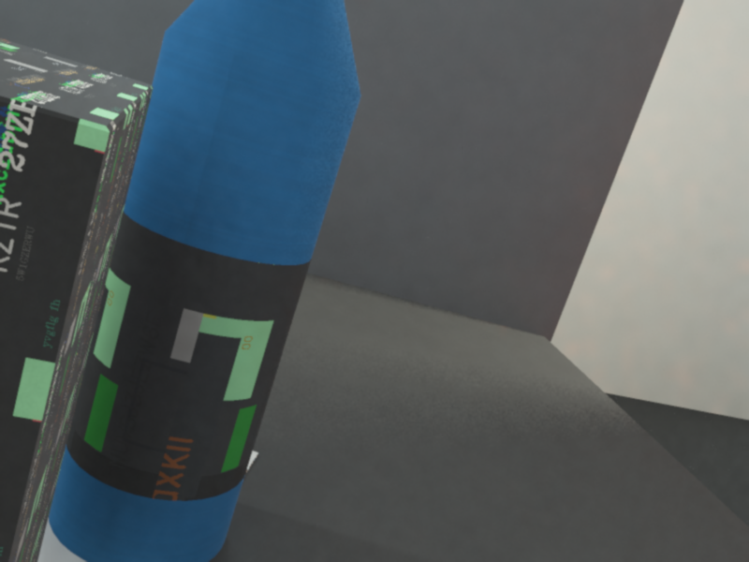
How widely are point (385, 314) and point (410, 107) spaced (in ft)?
0.877

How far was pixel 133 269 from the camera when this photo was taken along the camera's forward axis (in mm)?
313

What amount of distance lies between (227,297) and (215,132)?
67mm

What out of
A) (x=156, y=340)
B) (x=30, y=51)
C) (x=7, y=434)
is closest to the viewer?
(x=7, y=434)

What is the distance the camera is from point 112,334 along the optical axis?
12.62 inches

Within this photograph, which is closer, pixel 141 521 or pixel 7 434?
pixel 7 434

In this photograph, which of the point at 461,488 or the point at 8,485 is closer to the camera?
the point at 8,485

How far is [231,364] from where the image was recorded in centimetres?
32.3

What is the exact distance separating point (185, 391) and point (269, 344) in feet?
0.136

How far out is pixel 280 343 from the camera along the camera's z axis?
34.4 centimetres

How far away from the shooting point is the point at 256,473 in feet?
1.511

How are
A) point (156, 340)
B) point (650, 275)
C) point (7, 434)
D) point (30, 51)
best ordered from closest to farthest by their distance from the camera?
point (7, 434)
point (30, 51)
point (156, 340)
point (650, 275)

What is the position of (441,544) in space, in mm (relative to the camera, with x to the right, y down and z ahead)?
(40, 159, 449)

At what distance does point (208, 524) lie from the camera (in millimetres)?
350

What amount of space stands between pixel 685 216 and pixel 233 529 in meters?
3.422

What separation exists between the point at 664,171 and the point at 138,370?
3.354 m

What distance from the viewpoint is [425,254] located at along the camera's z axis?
1.010 m

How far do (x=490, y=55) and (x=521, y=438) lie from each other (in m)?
0.517

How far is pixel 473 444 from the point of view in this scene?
612mm

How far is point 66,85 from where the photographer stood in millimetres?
180

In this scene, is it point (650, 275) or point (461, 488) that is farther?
point (650, 275)

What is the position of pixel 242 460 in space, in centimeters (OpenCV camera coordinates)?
(-6.3, 8.5, 35.5)

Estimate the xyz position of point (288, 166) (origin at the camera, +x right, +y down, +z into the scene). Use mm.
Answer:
(-35, -47, 303)
